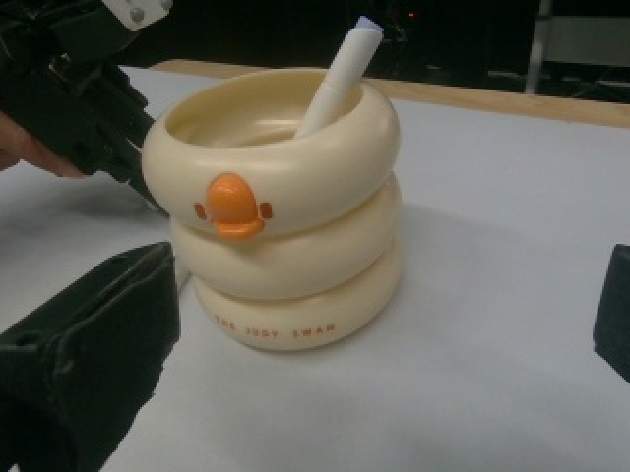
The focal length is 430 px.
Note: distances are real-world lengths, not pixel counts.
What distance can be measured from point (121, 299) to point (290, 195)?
7.5 cm

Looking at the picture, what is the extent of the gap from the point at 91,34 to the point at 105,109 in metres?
0.07

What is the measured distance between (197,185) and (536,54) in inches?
65.61

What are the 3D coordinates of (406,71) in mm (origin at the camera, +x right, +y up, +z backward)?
(417, 746, -1913)

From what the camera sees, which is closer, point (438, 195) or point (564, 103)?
point (438, 195)

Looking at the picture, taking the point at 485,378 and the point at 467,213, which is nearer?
the point at 485,378

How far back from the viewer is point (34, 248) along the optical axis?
0.950ft

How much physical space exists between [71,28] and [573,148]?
318mm

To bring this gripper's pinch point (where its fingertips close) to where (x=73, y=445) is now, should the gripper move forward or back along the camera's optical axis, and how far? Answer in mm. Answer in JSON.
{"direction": "back", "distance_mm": 48}

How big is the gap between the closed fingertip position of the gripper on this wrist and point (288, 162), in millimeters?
46

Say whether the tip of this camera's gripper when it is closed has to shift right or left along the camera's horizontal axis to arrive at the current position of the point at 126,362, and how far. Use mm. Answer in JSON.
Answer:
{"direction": "left", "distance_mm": 47}

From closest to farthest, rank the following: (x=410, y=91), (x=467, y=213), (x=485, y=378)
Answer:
(x=485, y=378) < (x=467, y=213) < (x=410, y=91)

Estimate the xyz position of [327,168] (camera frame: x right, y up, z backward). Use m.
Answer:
(0.004, 0.022, -0.139)

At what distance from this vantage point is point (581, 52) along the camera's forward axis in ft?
4.59

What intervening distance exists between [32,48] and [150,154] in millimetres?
119

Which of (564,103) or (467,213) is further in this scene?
(564,103)

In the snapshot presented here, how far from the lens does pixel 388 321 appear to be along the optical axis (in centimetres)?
20.2

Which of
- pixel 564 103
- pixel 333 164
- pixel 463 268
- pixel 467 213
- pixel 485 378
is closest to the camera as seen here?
pixel 333 164

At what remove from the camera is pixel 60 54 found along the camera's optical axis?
0.747 feet

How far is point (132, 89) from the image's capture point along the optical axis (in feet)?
0.95

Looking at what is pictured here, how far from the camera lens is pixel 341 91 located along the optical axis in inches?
6.76

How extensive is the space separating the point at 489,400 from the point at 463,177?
16.4 centimetres

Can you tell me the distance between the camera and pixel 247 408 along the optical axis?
17.8 cm

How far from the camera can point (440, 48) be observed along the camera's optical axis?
5.941 ft

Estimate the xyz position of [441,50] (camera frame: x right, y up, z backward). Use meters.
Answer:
(0.549, 0.802, -1.806)

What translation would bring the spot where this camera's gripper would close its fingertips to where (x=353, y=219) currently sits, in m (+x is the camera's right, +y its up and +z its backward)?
(-0.002, 0.013, -0.047)

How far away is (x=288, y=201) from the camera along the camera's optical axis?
139 millimetres
